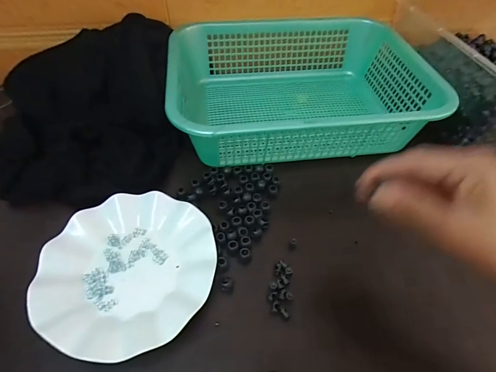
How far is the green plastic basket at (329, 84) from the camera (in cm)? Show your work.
Opposite edges: (164, 108), (452, 86)
Actual size ≈ 46.8 cm
Size in pixels = √((452 − 164)² + (108 − 86)²) = 289 px
Focal length ≈ 300 px
Depth = focal length × actual size ÷ size in pixels = 300 × 46.8 ÷ 289 = 48.6 cm
